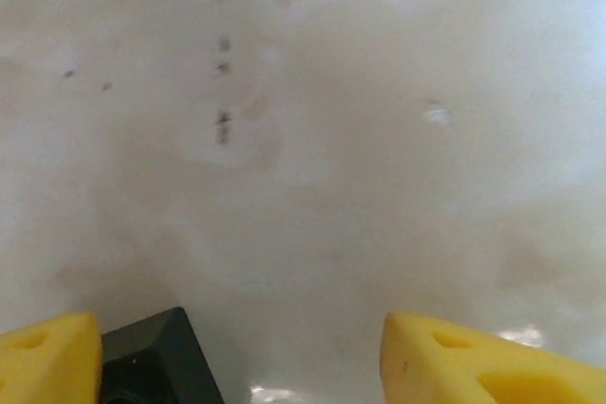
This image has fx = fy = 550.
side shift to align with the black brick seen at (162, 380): 1.4 centimetres left.
